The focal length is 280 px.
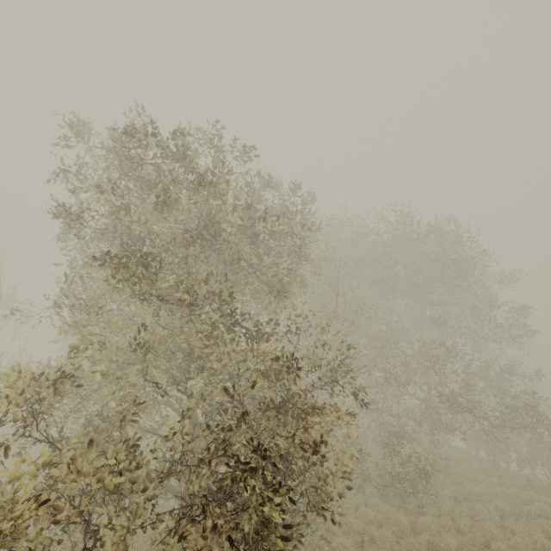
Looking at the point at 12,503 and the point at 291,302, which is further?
the point at 291,302

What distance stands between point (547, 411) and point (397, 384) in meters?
26.4

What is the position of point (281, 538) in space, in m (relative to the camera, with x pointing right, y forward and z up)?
(0.06, 3.18, -3.04)

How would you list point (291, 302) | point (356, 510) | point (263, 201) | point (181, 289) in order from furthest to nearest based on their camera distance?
point (356, 510) > point (291, 302) > point (263, 201) > point (181, 289)

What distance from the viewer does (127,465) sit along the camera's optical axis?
4.02 metres

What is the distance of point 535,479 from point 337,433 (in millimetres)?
9780

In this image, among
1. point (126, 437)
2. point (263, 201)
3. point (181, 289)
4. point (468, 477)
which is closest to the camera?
point (181, 289)

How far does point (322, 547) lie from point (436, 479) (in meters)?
7.53

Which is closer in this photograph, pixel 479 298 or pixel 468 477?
pixel 468 477

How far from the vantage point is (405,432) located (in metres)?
14.2

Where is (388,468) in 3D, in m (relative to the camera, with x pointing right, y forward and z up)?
(4.99, 12.13, -8.51)

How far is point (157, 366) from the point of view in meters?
5.97

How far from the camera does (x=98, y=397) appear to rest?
911 centimetres

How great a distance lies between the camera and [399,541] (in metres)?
9.25

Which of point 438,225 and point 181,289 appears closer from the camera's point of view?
point 181,289

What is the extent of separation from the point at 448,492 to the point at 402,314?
979cm

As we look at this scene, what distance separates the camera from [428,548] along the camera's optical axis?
9.50 m

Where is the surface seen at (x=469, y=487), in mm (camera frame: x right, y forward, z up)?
(8676, 12312, -9484)

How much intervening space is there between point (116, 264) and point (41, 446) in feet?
67.3

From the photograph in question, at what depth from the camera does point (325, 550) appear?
8.48 metres

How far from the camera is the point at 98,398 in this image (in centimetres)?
910

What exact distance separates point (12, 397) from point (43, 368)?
2.68 meters

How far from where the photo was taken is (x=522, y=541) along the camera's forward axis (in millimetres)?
9336
